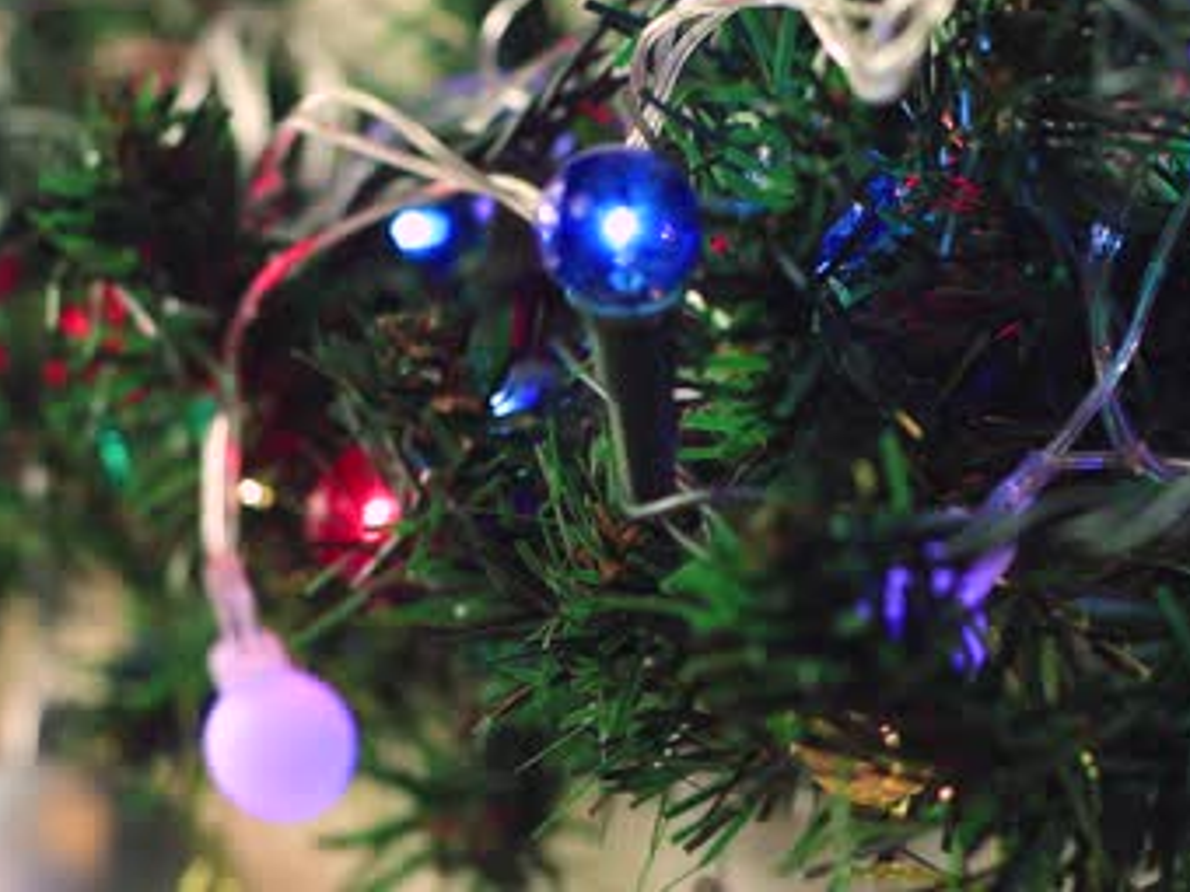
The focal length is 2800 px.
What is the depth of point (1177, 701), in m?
0.229
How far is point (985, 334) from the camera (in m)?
0.258
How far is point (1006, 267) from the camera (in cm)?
25.5
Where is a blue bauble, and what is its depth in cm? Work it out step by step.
Pixel: (621, 232)
Endpoints: (600, 148), (642, 313)
Size in the image = sqrt((642 - 600)**2 + (313 - 148)**2) = 170 px
Actual size ~ 1.4 cm
Distance = focal length * actual size / size in the image = 2800 * 1.4 / 170 = 23.1 cm
